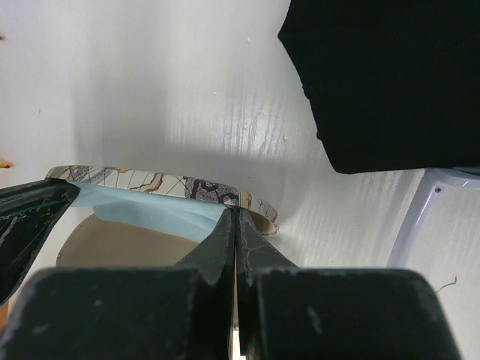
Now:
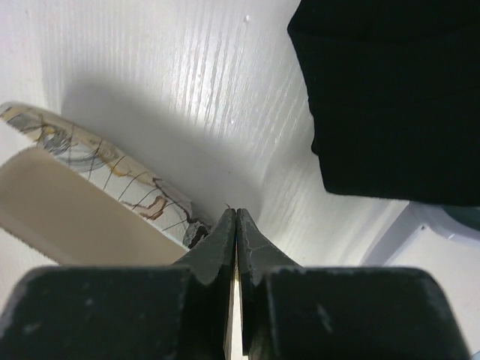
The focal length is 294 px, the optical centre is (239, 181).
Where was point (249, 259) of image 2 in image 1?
on the gripper
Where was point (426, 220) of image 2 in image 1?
[439, 180]
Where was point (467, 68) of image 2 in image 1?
[437, 29]
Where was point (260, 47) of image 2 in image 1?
[261, 59]
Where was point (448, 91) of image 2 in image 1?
[426, 52]
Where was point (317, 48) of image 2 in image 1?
[302, 42]
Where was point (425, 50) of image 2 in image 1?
[394, 23]
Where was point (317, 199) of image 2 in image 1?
[334, 192]
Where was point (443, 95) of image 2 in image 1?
[422, 57]
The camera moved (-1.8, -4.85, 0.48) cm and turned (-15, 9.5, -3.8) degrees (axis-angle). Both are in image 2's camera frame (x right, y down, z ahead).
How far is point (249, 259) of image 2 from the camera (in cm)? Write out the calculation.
Match in image 1: it moves with the camera, so can't triangulate
Depth by eye ~ 8.3 cm
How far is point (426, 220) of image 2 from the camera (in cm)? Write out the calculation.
Match in image 1: (439, 180)
Lens distortion: small
Corrected for the turn = (439, 180) rotated by (15, -9.5, 3.8) degrees = (381, 116)
Shift in y = 116 - 220 = -104 px
Pixels from centre = 116 - 181 = -65 px
Depth = (focal length * move down - pixels from centre * move ahead) / shift = (294 * (-4.85) - (-65) * 0.48) / (-104) = (-1425.9 - (-31.2)) / (-104) = -1394.7 / (-104) = 13.4 cm
